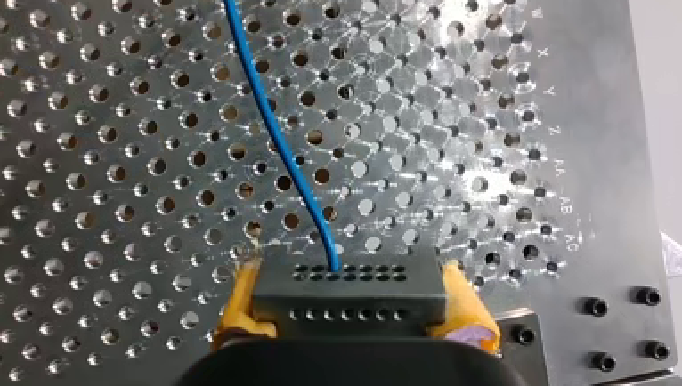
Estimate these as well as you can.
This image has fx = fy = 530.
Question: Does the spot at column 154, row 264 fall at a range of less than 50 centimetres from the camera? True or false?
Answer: true

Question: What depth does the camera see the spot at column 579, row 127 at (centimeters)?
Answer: roughly 28.1 centimetres

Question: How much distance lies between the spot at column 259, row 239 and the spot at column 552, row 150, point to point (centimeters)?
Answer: roughly 15.9 centimetres

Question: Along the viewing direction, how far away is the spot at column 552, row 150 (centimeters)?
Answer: roughly 28.1 centimetres

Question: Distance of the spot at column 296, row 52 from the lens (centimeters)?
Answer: roughly 27.2 centimetres

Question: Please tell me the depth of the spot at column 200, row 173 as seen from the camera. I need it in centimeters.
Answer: roughly 27.0 centimetres

